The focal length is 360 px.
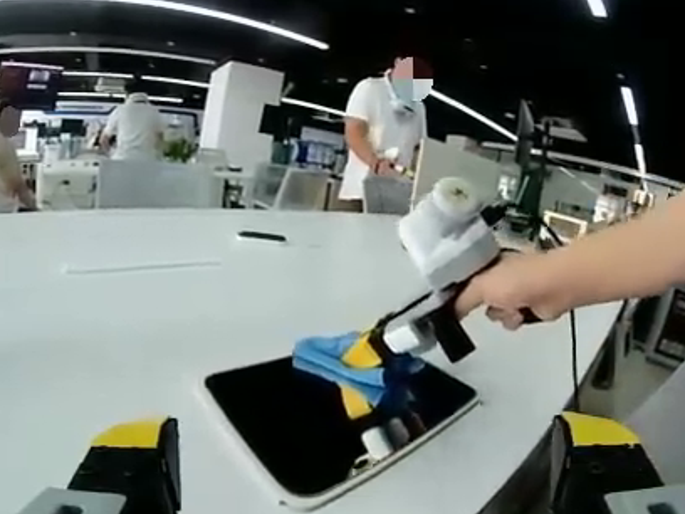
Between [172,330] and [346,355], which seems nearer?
[346,355]

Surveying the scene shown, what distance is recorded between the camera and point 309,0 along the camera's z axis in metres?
3.29

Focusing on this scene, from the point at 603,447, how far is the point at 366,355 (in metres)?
0.27

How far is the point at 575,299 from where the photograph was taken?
235 mm

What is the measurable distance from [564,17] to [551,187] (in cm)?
304.1

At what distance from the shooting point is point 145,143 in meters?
2.16

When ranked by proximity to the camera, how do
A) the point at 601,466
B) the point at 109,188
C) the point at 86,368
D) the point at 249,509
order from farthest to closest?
the point at 109,188 → the point at 86,368 → the point at 249,509 → the point at 601,466

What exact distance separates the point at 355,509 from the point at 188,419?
0.15m

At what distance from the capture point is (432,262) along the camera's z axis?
0.898 ft

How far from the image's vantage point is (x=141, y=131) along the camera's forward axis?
2.14 m

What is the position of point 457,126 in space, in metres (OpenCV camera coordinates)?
(1.871, -2.174, 5.401)

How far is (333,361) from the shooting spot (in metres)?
0.35

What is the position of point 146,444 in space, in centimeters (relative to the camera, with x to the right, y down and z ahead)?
(-5.9, 5.4, 8.3)

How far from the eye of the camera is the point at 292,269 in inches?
31.11

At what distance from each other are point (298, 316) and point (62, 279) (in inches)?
16.69

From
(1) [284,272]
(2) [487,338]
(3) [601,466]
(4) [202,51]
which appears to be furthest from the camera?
(4) [202,51]

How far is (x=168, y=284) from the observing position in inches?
22.02

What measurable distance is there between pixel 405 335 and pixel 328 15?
442.8 cm

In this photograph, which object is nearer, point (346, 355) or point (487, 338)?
point (346, 355)

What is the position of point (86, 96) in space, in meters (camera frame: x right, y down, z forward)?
(-4.152, -2.642, 4.205)

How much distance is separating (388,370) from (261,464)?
155 mm

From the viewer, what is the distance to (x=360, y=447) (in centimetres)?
25.9
